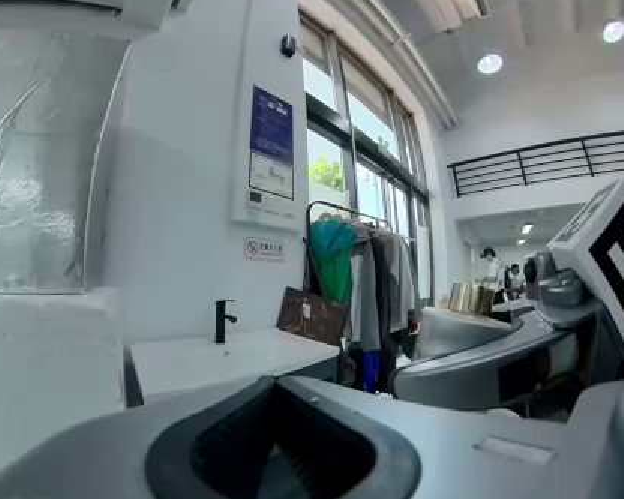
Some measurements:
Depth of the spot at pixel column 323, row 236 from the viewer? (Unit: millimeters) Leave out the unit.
1359
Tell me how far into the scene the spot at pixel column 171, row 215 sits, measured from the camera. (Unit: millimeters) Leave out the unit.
806
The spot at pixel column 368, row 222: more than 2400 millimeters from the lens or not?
no
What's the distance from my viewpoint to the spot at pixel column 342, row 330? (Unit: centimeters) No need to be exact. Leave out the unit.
117
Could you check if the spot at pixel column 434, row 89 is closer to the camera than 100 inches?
no
